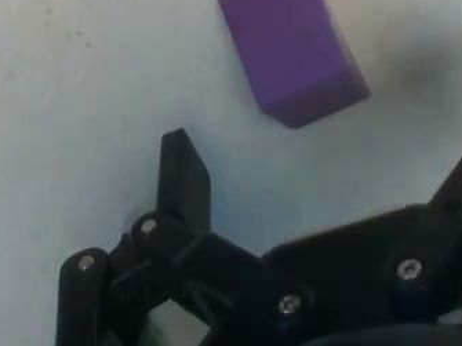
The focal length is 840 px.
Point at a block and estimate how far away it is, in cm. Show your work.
Position in the image: (288, 36)
Edges: (241, 63), (331, 19)
Span in pixels = sqrt((331 - 241)^2 + (63 - 19)^2) = 100 px
Real span ≈ 2.9 cm
Distance = focal length * real span / span in pixels = 840 * 2.9 / 100 = 24.4 cm
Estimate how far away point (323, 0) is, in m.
0.243
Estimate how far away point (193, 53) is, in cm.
27.1
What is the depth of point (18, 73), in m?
0.276
